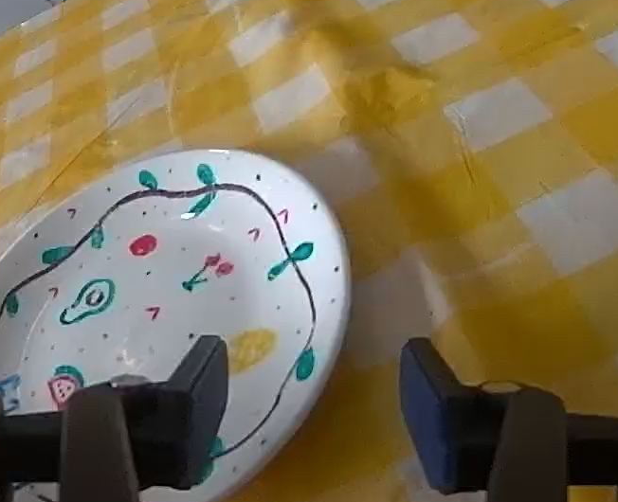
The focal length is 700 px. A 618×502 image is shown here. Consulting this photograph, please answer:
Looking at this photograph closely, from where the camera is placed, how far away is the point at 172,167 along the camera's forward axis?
25.7cm

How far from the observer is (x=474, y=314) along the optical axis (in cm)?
18.7

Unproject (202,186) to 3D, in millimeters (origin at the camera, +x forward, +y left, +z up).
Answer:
(249, 38, 23)

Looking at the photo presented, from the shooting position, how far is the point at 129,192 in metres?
0.259

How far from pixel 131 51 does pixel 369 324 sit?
9.11 inches

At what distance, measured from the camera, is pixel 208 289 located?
0.221m

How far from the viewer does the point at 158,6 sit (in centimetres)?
38.7

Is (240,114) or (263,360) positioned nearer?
(263,360)

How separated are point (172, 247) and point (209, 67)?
117 mm

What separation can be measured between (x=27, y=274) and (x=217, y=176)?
0.081 metres

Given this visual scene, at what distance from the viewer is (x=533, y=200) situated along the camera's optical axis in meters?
0.208

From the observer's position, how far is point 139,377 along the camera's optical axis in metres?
0.206

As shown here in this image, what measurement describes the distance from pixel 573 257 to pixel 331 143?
0.323ft

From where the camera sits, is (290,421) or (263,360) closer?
(290,421)

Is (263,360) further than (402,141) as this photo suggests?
No

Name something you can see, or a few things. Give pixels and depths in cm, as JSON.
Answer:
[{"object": "green vine", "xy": [204, 190], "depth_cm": 24.8}]

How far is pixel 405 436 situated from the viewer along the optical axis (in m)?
0.174

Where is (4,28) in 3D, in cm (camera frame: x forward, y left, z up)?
(137.4, 65.7, 46.5)
